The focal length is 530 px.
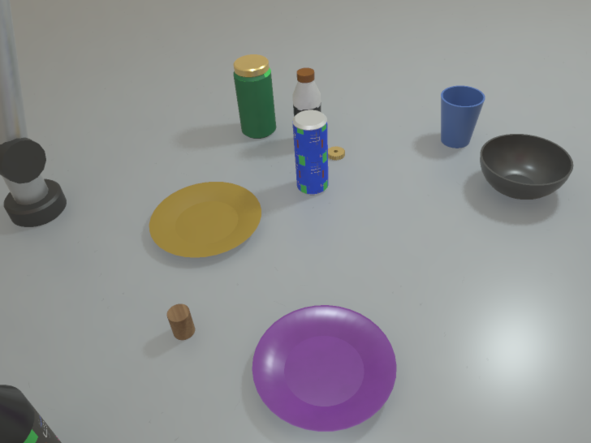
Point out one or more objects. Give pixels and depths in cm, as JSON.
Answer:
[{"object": "gear", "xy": [336, 152], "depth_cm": 94.7}, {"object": "bowl", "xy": [524, 165], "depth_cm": 88.4}, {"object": "jar", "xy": [255, 96], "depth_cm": 94.1}, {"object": "plate", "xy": [204, 219], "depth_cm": 84.3}]

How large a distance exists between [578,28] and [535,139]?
0.600m

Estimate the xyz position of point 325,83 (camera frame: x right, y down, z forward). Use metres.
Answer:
(0.066, -0.299, 1.151)

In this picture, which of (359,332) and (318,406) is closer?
(318,406)

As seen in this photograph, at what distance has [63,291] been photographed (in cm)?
75.3

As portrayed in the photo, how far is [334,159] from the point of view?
3.098 feet

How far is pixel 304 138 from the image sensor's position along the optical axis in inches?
31.48

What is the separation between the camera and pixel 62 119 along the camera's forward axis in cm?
110.4

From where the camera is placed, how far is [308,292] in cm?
72.7

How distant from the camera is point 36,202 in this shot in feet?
2.787

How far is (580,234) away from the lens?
0.777 meters

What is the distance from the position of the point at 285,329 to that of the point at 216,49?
0.877m

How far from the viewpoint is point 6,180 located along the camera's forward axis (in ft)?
2.677

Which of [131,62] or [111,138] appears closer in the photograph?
[111,138]

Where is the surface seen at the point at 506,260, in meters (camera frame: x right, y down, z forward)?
(0.298, 0.054, 0.749)

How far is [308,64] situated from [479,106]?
0.467 meters

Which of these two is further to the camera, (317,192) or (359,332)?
(317,192)

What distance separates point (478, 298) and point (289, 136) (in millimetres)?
477
